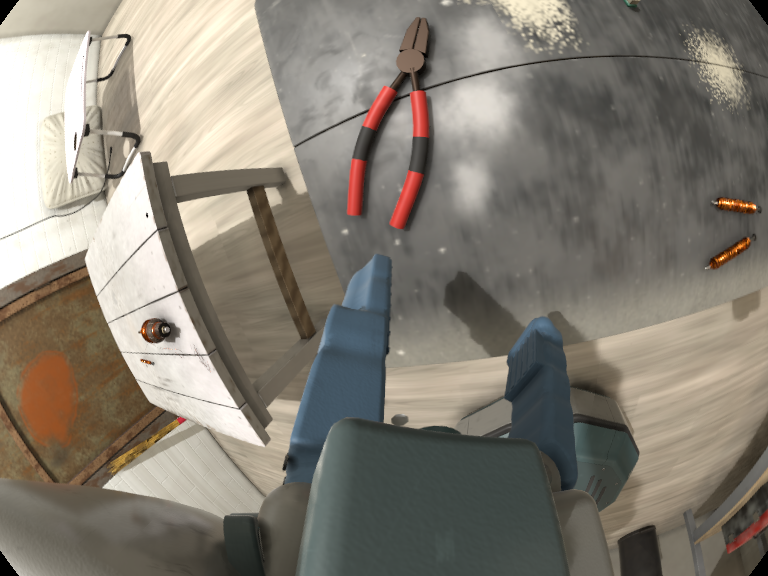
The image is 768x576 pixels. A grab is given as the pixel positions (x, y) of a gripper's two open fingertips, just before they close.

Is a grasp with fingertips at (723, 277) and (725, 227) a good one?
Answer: Yes

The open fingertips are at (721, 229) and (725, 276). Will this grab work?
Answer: Yes

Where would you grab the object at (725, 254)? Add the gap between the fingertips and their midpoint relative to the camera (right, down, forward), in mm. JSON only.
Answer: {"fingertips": [[728, 234], [730, 265]], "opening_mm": 32, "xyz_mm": [336, -36, 116]}

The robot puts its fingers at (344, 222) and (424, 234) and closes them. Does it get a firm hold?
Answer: No

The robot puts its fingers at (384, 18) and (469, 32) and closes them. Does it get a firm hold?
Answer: No

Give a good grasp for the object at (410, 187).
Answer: [[359, 108], [446, 124]]

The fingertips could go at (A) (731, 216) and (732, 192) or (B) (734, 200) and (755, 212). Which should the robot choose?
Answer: A

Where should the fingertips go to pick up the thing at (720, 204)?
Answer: [[730, 221], [731, 186]]

